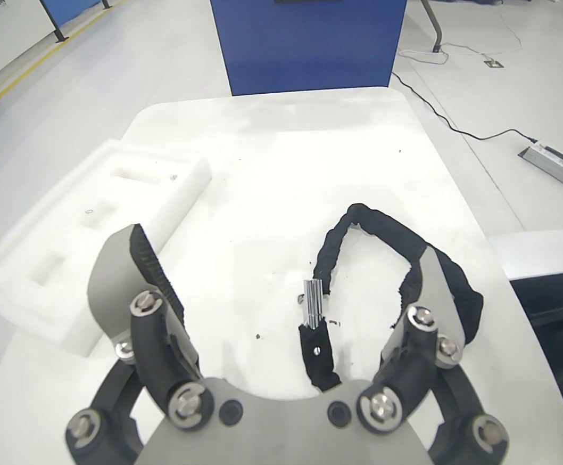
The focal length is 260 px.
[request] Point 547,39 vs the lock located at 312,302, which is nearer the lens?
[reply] The lock located at 312,302.
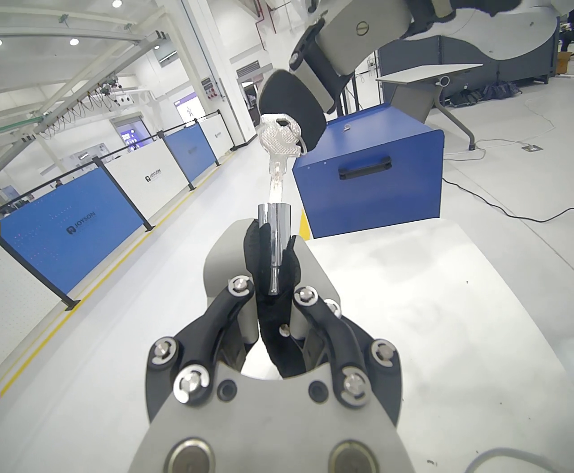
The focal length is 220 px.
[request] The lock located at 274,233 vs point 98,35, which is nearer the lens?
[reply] The lock located at 274,233.
